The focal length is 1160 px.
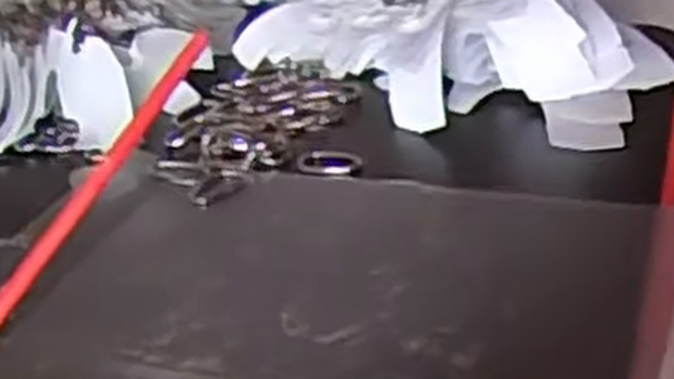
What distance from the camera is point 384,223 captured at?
54.8 centimetres

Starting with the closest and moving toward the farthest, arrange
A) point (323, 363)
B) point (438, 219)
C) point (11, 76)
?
point (323, 363) → point (438, 219) → point (11, 76)

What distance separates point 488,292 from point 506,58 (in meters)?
0.199

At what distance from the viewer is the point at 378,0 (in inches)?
27.81

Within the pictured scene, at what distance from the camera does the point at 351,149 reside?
627 mm

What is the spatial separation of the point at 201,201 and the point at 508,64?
18.9cm

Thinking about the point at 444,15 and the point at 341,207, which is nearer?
the point at 341,207

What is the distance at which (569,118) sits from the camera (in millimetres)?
620

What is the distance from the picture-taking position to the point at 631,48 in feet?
2.072

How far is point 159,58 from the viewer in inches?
26.61

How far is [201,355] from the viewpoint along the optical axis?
0.474m

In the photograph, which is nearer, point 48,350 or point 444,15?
point 48,350

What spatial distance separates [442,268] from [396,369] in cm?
7.1

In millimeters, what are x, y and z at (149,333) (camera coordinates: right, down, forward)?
(-79, 61, 490)

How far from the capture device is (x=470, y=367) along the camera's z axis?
17.49 inches

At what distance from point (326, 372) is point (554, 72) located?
9.88 inches

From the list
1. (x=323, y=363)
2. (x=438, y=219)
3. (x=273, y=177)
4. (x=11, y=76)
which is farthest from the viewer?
(x=11, y=76)

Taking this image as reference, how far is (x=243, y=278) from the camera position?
0.523 metres

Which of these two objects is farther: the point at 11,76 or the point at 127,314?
the point at 11,76

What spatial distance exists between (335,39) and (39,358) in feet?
1.018

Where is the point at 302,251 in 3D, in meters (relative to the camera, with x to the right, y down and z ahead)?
(-0.016, 0.029, 0.540)

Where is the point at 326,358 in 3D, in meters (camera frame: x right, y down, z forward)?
(-0.004, 0.068, 0.462)

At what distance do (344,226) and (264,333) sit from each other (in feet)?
0.298
